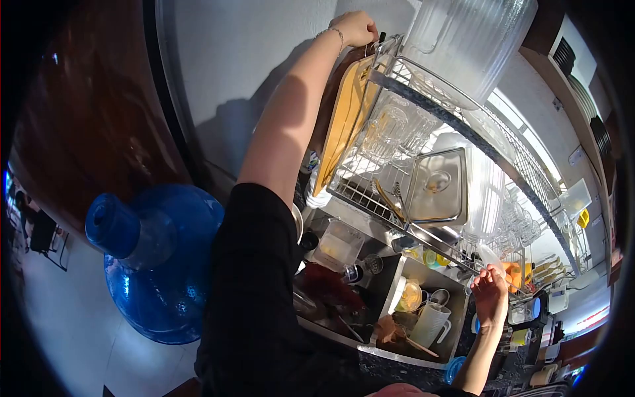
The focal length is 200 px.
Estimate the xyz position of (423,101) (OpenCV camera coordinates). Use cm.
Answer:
(12.7, -12.4, 20.0)

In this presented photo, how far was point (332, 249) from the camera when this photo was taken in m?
0.814

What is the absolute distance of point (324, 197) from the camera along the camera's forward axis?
66.2 cm

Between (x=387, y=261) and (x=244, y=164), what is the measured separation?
74.3 centimetres

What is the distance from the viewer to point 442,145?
19.65 inches

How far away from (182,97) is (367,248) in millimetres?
1309

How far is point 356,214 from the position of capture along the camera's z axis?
752 millimetres

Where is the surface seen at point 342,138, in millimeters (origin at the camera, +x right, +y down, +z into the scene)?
(47, -130, 390)

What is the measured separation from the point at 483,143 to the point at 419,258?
0.662 metres

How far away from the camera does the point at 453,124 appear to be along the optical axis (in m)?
0.201

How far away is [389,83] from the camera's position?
206mm

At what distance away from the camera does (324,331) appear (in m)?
0.521

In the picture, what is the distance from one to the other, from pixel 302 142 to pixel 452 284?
913mm

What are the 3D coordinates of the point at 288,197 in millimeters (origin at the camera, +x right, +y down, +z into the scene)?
(-32, -6, 212)

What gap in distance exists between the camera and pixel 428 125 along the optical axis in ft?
1.328

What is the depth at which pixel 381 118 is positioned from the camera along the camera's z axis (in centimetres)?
39.3
